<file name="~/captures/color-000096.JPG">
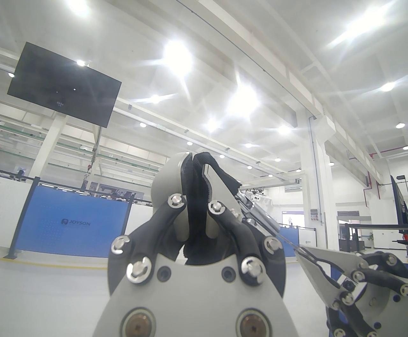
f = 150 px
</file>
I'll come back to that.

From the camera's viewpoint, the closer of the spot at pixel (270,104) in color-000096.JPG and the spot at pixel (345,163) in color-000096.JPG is the spot at pixel (270,104) in color-000096.JPG.
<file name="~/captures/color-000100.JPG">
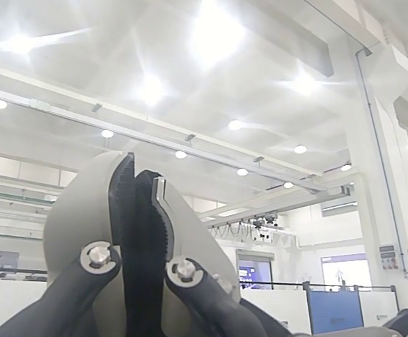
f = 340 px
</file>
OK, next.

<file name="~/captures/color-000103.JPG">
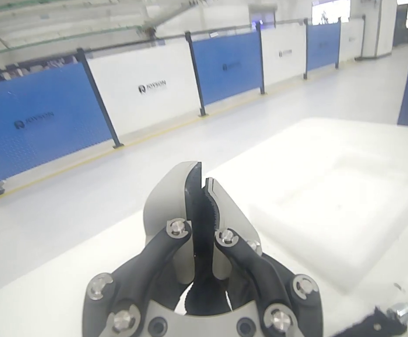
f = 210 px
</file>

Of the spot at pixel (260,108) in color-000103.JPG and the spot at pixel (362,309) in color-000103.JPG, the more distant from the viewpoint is the spot at pixel (260,108) in color-000103.JPG.
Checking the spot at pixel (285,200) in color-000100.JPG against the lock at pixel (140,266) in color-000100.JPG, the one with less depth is the lock at pixel (140,266) in color-000100.JPG.
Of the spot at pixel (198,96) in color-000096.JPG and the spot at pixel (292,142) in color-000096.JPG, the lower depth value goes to the spot at pixel (198,96) in color-000096.JPG.
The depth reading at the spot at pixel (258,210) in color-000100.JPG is 840 cm.
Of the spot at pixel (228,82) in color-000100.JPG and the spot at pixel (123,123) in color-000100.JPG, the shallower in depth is the spot at pixel (123,123) in color-000100.JPG.
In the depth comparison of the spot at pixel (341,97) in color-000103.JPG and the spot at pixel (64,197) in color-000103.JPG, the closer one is the spot at pixel (64,197) in color-000103.JPG.
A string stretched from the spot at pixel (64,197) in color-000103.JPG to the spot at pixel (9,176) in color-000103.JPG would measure 103 cm.
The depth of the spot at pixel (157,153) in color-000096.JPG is 759 cm.
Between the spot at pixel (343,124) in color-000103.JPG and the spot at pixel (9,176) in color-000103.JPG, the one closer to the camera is the spot at pixel (343,124) in color-000103.JPG.
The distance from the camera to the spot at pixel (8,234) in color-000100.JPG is 658 cm.
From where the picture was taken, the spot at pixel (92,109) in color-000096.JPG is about 235 cm away.
